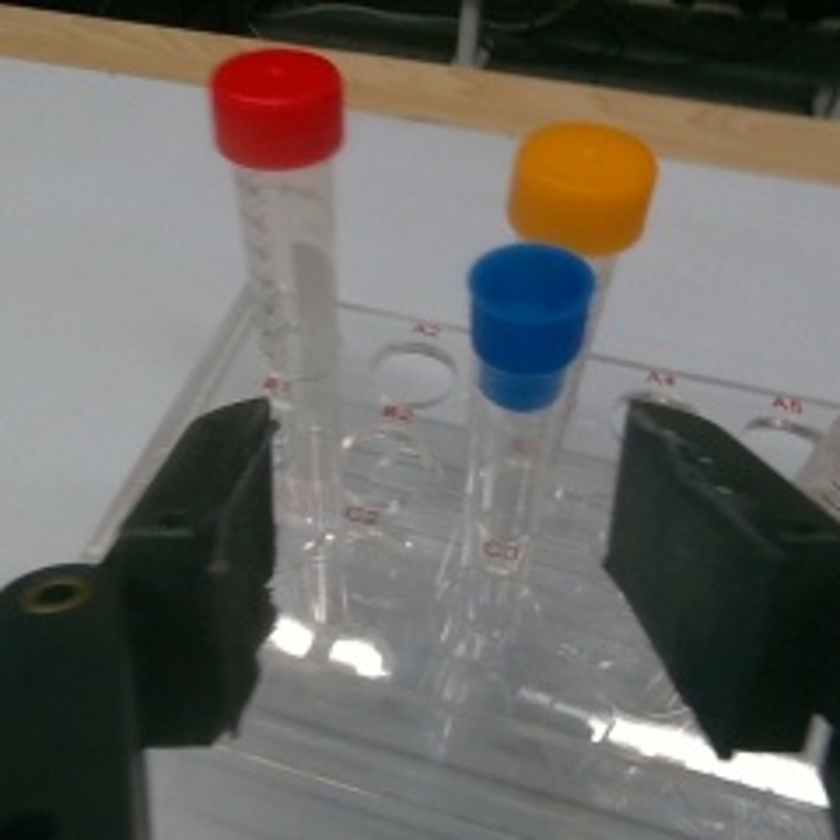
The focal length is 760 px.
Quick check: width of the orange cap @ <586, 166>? 1.9 centimeters
